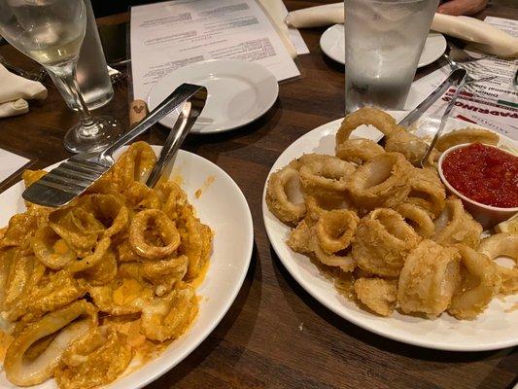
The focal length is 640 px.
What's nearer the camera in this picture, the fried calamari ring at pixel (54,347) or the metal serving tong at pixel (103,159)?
the fried calamari ring
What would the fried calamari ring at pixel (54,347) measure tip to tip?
I'd guess 8.7 centimetres.
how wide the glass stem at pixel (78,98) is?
Something like 1.0 centimetres.
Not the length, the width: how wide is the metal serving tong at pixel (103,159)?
Best guess: 4.8 centimetres.
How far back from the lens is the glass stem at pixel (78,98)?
Around 72.7 centimetres.
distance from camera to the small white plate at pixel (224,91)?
Maybe 77.8 centimetres.
